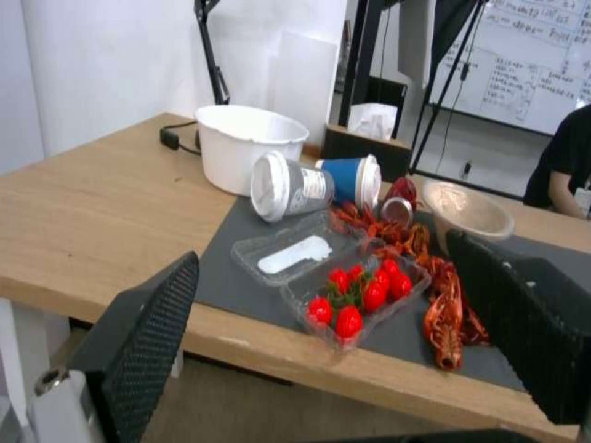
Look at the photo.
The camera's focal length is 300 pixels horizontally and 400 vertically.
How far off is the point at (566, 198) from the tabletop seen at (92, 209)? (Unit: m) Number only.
2.181
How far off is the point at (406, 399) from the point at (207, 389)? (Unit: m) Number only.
0.985
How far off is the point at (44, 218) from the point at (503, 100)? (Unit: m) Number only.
3.018
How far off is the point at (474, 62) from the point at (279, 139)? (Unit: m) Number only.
2.398
